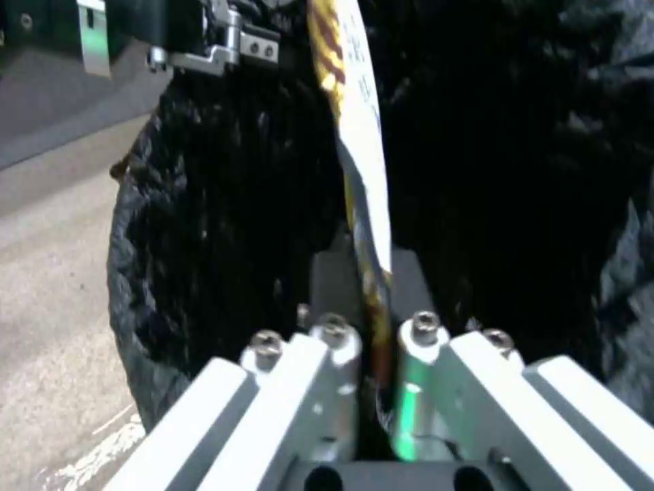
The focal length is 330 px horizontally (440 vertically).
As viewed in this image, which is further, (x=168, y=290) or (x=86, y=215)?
(x=86, y=215)

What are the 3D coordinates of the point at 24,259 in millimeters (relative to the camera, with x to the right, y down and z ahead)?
(-518, 18, 563)

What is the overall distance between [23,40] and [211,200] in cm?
11.4

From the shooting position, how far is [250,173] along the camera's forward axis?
0.828 ft

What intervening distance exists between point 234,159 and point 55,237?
54.7 cm

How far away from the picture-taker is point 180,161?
21.5 cm

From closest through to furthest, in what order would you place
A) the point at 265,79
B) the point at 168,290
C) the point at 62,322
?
the point at 168,290, the point at 265,79, the point at 62,322

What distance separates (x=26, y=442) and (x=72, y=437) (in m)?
0.06

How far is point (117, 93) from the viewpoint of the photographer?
0.75 meters

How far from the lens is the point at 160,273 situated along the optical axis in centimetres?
18.7

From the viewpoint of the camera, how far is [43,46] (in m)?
0.18

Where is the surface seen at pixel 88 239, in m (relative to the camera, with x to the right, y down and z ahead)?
(-0.426, -0.008, 0.587)

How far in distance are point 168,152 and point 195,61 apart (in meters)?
0.04

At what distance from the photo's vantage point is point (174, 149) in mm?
212

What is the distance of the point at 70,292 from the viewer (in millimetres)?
527

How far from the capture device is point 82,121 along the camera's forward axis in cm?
73.3

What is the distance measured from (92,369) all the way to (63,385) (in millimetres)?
37

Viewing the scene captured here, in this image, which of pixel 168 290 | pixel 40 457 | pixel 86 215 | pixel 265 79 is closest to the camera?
pixel 168 290

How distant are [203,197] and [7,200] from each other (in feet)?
2.19

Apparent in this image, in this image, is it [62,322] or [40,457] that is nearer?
[40,457]

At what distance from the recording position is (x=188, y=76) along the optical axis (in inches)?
8.48

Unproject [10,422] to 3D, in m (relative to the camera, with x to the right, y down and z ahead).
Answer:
(-0.404, 0.169, 0.421)

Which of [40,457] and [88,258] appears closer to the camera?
[40,457]
